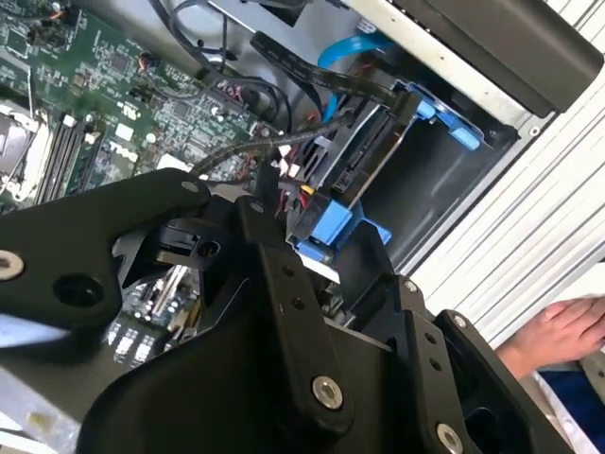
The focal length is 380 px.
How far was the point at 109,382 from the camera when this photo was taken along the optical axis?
6.5 centimetres

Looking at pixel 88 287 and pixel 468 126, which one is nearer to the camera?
pixel 88 287

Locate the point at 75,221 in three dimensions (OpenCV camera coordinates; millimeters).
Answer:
(-46, -1, 76)

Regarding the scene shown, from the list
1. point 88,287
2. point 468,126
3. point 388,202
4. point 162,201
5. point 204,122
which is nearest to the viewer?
point 88,287

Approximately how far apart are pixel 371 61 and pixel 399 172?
10.1 centimetres

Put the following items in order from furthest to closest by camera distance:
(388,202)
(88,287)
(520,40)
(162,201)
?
(388,202), (520,40), (162,201), (88,287)

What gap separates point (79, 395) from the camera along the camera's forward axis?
0.199 ft

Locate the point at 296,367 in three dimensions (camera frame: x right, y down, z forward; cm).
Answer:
(-0.1, 2.6, 6.7)

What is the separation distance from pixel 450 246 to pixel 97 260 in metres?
0.392

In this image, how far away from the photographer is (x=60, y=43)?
0.298 m

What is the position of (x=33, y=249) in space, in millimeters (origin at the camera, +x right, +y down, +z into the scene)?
(-48, 4, 66)

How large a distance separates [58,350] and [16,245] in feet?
0.065

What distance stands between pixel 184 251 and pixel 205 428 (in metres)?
0.055

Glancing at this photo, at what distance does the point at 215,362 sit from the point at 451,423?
47 mm

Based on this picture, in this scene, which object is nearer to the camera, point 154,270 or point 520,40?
point 154,270

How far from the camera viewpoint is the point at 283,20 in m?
0.224

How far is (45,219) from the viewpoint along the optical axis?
0.239 feet

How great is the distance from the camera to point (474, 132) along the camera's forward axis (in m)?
0.199

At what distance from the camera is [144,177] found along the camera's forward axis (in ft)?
0.327

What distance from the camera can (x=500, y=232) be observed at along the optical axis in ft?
1.301

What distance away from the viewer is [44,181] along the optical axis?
1.129ft

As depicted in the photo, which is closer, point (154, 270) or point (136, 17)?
point (154, 270)

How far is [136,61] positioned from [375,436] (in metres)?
0.331
